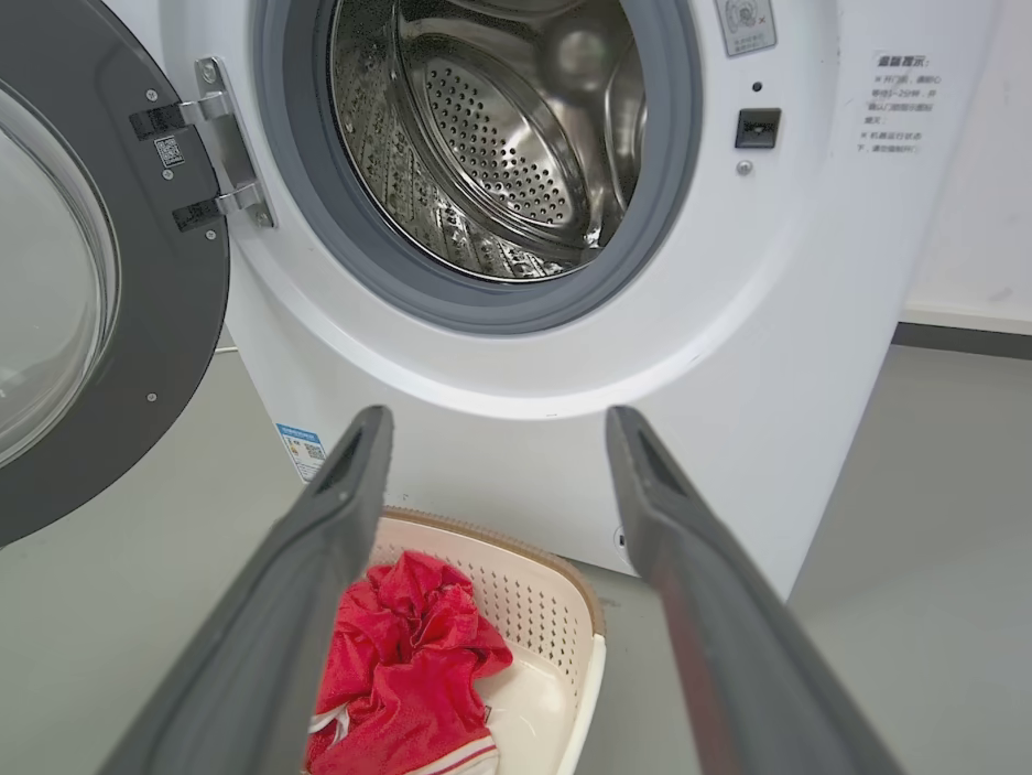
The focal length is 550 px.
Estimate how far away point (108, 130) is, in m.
0.387
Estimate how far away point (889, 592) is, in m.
0.580
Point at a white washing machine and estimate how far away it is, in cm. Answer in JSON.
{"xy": [533, 211], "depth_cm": 79.8}
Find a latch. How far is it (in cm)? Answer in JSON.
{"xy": [206, 114], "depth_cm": 43.9}
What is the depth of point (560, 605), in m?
0.499
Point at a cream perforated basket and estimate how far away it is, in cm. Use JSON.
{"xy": [533, 593], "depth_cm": 52.0}
